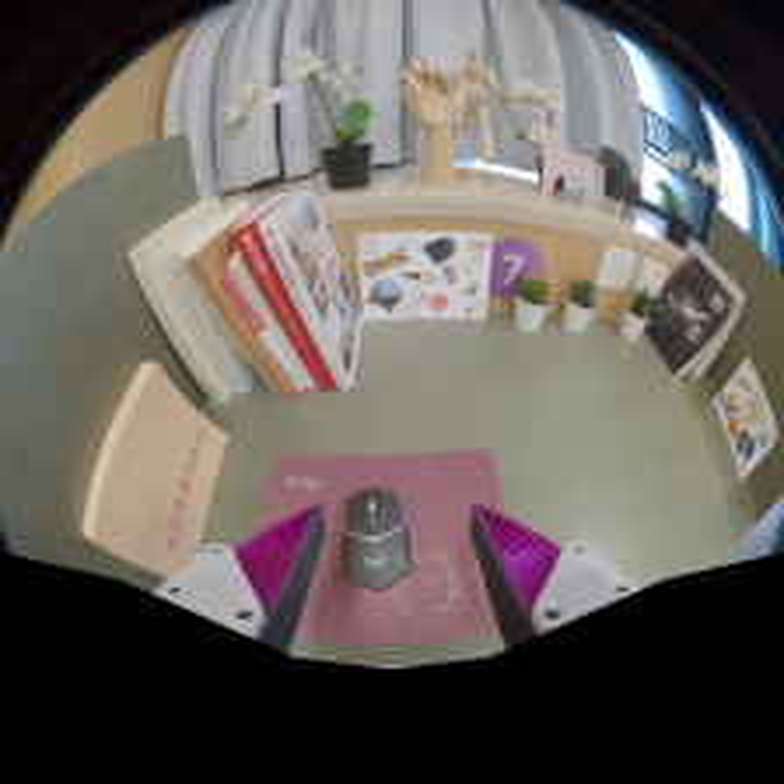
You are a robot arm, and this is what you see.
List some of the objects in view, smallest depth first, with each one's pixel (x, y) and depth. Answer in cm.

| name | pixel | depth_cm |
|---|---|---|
| maroon mouse pad | [446, 596] | 24.2 |
| red book | [246, 236] | 24.5 |
| black computer mouse | [376, 544] | 25.7 |
| white book | [180, 236] | 27.5 |
| white book | [271, 334] | 34.3 |
| white book | [239, 376] | 40.4 |
| small potted plant | [635, 316] | 43.9 |
| small potted plant | [533, 292] | 44.8 |
| small potted plant | [582, 299] | 44.9 |

